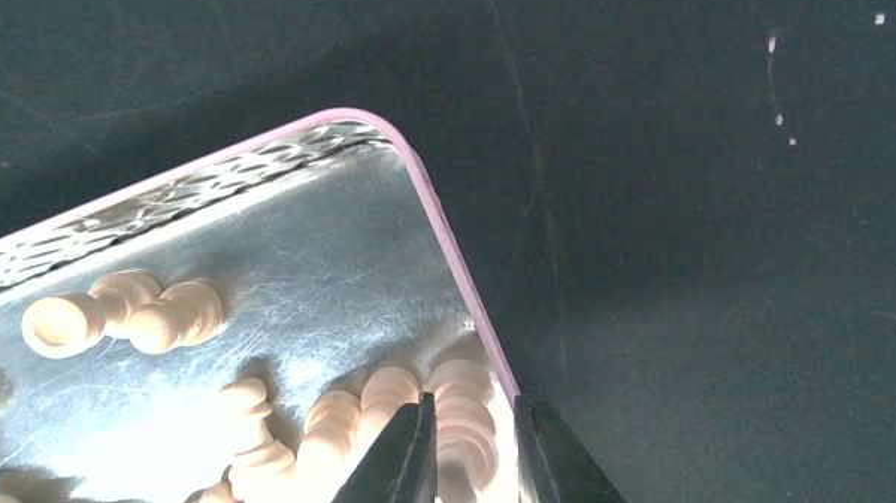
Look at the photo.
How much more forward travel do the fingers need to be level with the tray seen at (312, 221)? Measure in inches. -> 2.6 in
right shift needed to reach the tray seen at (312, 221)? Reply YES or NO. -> NO
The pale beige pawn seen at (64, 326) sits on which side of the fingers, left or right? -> left
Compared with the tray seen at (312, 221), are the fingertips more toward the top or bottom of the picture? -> bottom
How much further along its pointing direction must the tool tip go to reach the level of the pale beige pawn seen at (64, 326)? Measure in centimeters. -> 2.8 cm
